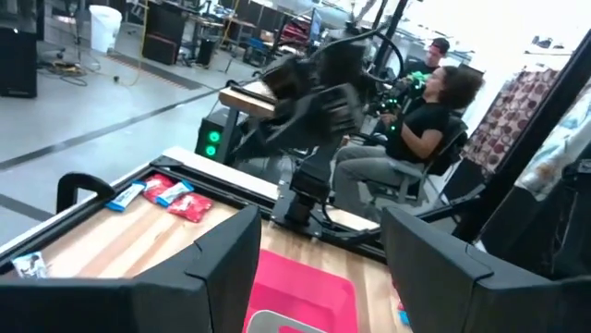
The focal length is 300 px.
[request] Depth check: is the seated person near (416, 139) in front of the spot at (28, 223) from the camera's point of view? Format: JSON
[reply] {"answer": false}
[request] Would you say the spot at (520, 82) sits under 6.1m away from the camera? Format: JSON
[reply] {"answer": true}
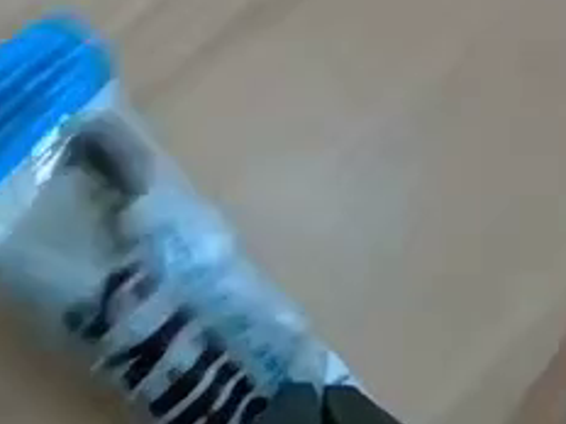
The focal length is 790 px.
[request] Depth check: is the spot at (513, 137) in front of the blue-and-white candy bar near (86, 261) from the camera's point of view? Format: JSON
[reply] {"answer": false}
[request] Would you say the spot at (350, 271) sits under 0.2m away from the camera? Format: JSON
[reply] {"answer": true}
